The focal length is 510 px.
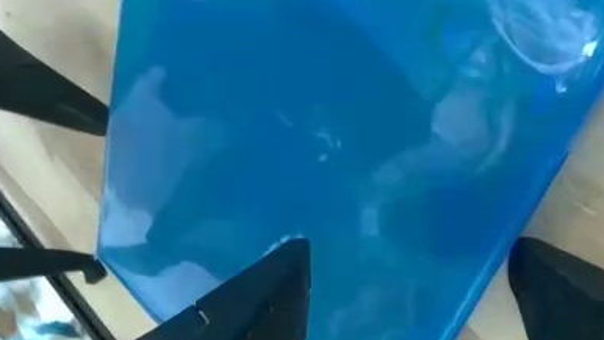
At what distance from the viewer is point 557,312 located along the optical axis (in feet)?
0.273

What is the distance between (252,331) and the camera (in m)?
0.069

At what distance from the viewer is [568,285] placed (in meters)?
0.079

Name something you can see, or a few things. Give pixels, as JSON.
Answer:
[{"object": "case", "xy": [349, 135]}]

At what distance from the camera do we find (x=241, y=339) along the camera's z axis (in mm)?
65

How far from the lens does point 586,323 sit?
74 mm
